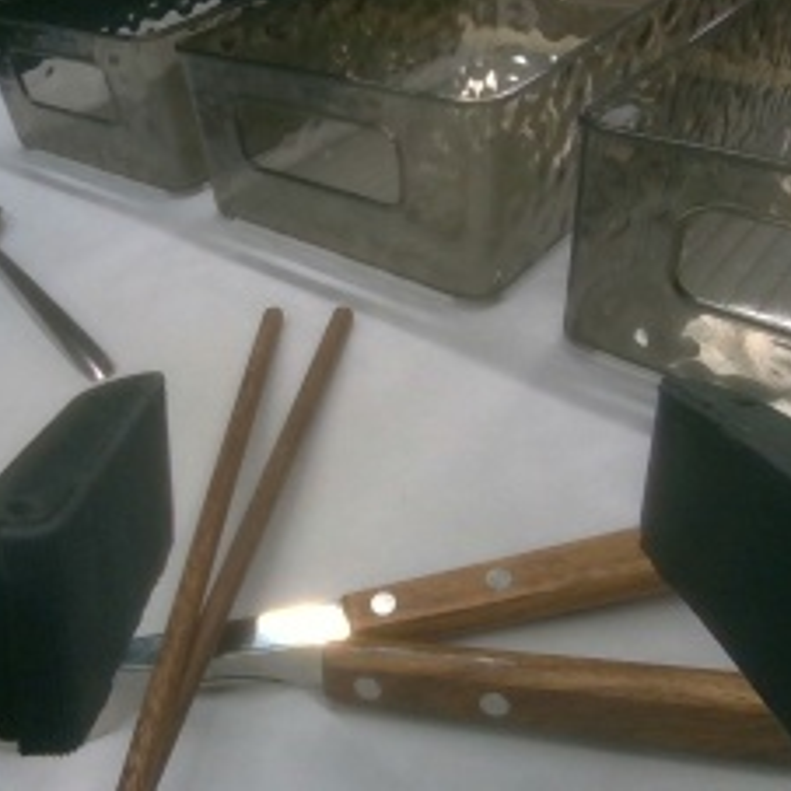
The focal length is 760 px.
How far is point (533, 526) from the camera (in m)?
0.201
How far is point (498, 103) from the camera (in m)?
0.232
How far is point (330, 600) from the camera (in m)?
0.182
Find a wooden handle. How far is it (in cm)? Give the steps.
Position in the image: (663, 708)
Edges: (563, 733), (572, 660)
Apparent span = sqrt((572 - 563)^2 + (733 - 660)^2) = 74 px
True span ≈ 1.5 cm
Distance = focal length * true span / apparent span = 760 * 1.5 / 74 = 15.4 cm
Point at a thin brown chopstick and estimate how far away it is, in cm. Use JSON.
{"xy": [316, 376], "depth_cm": 25.1}
